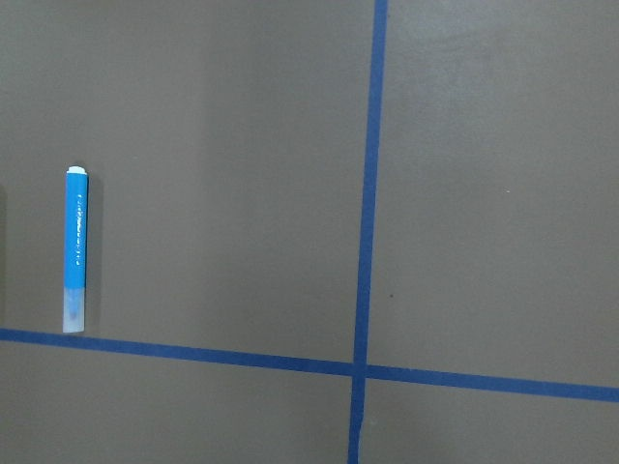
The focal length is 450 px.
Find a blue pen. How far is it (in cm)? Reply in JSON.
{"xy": [75, 200], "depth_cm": 36.2}
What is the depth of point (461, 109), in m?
0.335
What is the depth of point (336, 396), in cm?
33.7
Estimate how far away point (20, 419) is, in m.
0.371
